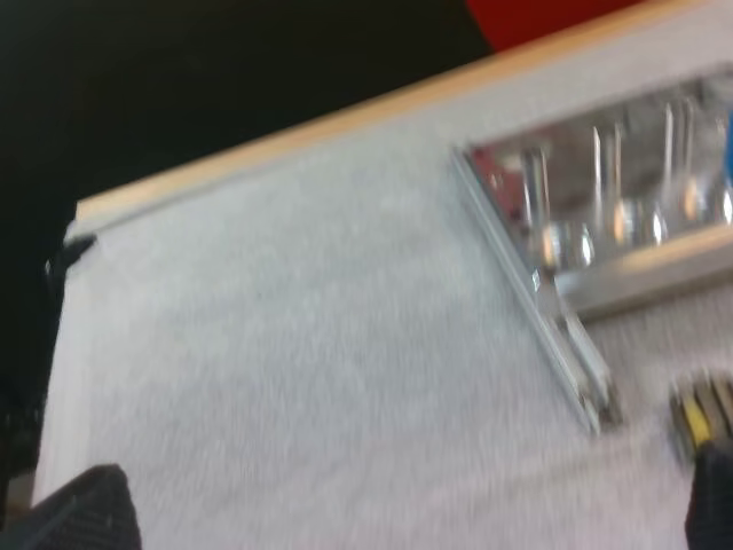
is the spot at pixel (x=280, y=88) further away than 200 centimetres from cam
Yes or no?
No.

Tell me the distance from the camera to the spot at pixel (x=423, y=244).
59.1 centimetres.

What distance separates the spot at pixel (x=157, y=80) from the spot at pixel (x=280, y=88)?
17.6 centimetres.

Which lies at the greater depth: the spot at pixel (x=272, y=312) or the spot at pixel (x=435, y=70)?
The spot at pixel (x=435, y=70).

